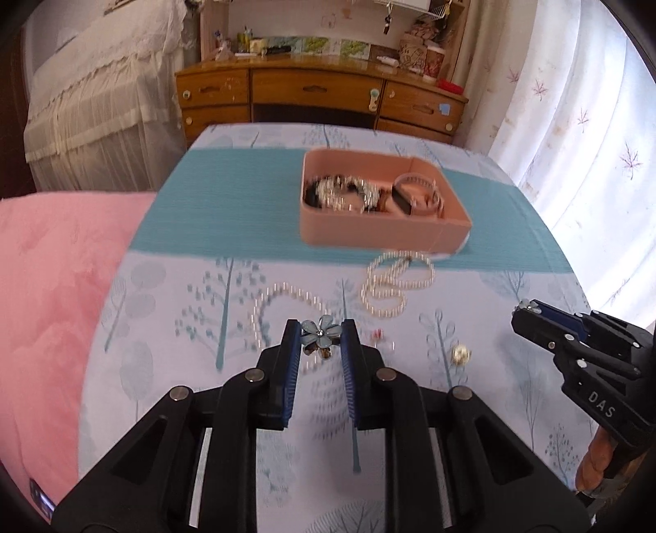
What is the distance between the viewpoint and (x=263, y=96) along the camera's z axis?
798mm

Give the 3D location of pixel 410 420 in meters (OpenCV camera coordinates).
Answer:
(0.024, 0.044, 0.056)

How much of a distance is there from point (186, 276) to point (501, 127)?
0.871 metres

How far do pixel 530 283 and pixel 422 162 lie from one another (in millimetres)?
220

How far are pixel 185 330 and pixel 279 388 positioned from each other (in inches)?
5.68

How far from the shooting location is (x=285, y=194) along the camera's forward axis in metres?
0.297

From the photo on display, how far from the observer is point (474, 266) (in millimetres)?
255

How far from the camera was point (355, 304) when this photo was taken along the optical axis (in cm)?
21.2

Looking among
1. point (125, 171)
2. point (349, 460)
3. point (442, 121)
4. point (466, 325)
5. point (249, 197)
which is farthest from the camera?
point (125, 171)

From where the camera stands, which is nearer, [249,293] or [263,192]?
[249,293]

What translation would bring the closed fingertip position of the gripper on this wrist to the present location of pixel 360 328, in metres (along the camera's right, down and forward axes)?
(0.031, 0.022, 0.068)

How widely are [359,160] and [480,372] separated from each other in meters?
0.278

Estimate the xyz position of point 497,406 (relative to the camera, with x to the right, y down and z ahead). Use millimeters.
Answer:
(156, 131, 154)

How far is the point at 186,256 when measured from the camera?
0.225 metres

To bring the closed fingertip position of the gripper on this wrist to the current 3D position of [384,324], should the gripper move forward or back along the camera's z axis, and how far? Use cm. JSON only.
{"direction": "forward", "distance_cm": 7.2}

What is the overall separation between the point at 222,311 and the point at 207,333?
0.023 metres

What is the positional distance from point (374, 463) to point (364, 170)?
1.050 feet

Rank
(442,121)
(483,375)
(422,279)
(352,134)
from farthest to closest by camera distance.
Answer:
1. (442,121)
2. (352,134)
3. (422,279)
4. (483,375)

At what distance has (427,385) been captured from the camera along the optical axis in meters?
0.170

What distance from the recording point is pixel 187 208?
0.884 feet

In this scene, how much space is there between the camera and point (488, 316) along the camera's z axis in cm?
21.4

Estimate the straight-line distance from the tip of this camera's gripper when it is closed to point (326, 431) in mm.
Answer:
86

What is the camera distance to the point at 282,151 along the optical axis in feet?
1.211

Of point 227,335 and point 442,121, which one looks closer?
point 227,335

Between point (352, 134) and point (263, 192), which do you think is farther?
point (352, 134)

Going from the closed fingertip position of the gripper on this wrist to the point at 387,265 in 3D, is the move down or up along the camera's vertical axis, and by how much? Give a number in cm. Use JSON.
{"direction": "up", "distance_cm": 2.8}

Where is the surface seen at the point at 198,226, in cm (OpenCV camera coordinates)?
(-13.5, -3.5, 25.2)
